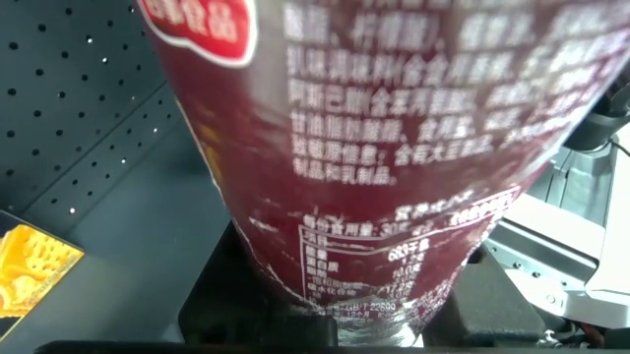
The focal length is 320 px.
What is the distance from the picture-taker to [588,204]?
45.4cm

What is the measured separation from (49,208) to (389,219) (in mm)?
348

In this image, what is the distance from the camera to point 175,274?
12.10 inches

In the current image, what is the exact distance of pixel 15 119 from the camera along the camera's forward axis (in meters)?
0.248

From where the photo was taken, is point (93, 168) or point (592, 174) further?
point (592, 174)

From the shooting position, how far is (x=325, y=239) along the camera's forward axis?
51mm

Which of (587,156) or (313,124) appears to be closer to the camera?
(313,124)

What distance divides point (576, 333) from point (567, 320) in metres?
0.016

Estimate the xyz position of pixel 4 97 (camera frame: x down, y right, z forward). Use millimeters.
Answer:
(-62, -232, 238)

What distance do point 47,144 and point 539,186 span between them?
590mm

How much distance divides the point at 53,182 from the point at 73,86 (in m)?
0.088

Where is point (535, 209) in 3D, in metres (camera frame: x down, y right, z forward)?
(0.040, 0.300, 0.433)

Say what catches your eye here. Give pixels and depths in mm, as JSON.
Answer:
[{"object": "yellow packet", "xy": [34, 270], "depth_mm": 266}]

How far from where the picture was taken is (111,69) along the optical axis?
0.965 feet

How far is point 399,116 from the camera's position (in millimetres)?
36

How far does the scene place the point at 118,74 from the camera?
0.301 metres

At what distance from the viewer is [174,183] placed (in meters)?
0.348

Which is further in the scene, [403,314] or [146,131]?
[146,131]
